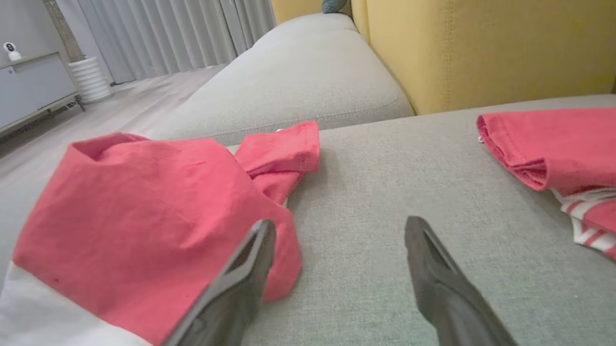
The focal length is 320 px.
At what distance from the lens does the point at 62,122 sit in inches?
108.89

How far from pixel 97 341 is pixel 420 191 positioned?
22.4cm

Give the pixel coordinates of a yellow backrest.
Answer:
(492, 12)

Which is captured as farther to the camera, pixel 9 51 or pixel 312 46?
pixel 9 51

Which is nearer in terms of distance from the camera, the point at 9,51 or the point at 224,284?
the point at 224,284

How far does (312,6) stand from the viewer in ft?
8.643

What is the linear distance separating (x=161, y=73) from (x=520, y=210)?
431.4cm

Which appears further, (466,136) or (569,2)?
(569,2)

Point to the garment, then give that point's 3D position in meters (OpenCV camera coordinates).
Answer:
(138, 215), at (-0.095, 0.024, 0.187)

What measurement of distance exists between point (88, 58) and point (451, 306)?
3897mm

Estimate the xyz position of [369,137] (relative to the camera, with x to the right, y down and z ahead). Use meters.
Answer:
(0.071, -0.040, 0.373)

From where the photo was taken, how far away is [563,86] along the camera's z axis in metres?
0.497

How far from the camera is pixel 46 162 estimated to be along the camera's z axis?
6.286ft

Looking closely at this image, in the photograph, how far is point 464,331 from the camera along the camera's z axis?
0.064m

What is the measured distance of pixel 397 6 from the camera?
29.14 inches

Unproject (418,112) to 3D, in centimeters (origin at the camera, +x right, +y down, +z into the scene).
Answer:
(22.0, -12.1, 64.1)

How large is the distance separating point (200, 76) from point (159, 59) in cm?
83.4

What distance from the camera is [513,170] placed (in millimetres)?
232

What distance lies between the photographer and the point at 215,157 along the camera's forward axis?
0.232m
